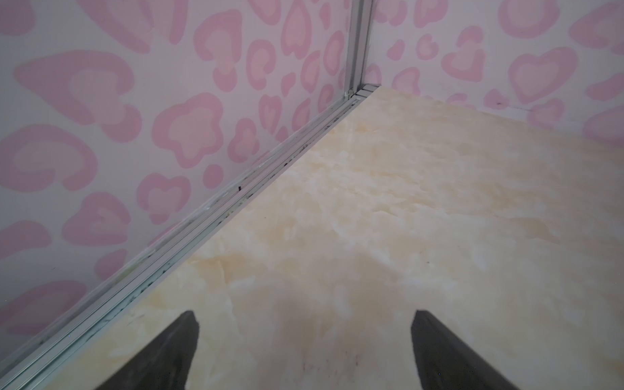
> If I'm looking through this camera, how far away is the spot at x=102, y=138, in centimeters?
Approx. 20.0 cm
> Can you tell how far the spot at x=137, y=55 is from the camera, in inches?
Approx. 7.8 in
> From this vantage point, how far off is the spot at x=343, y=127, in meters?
Approx. 0.372 m
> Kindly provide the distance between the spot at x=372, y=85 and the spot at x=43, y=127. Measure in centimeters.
Approx. 52.5 cm
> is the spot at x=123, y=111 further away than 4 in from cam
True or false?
True
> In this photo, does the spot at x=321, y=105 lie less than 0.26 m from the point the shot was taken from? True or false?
False
